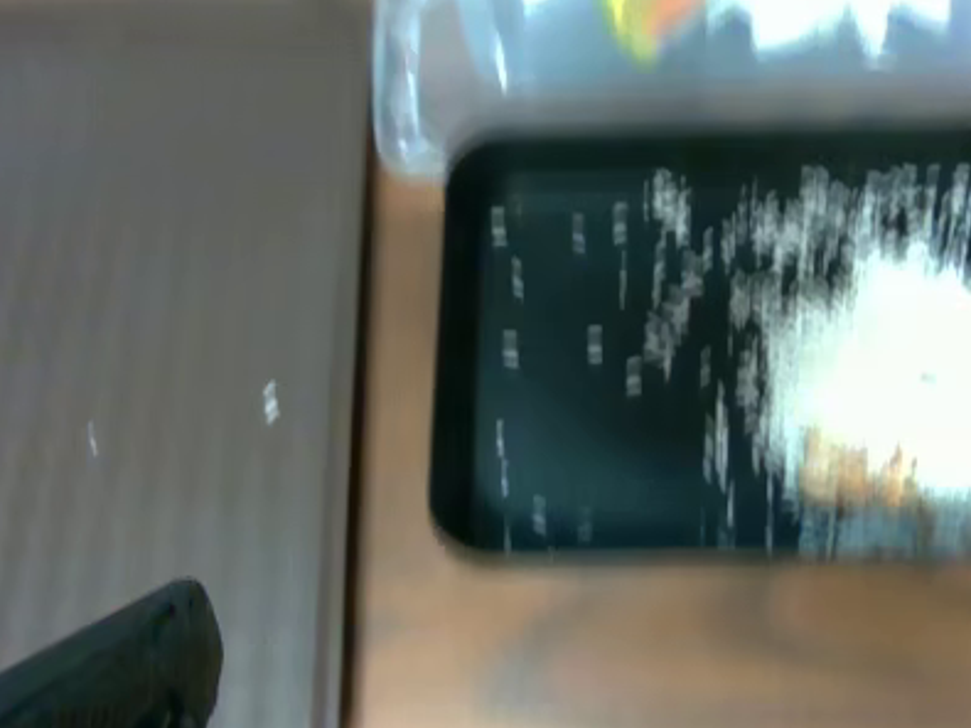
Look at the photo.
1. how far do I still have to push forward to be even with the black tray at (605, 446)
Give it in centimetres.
21.9
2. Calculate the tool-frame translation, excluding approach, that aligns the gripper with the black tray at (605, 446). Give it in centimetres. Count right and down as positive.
0.3, 10.3
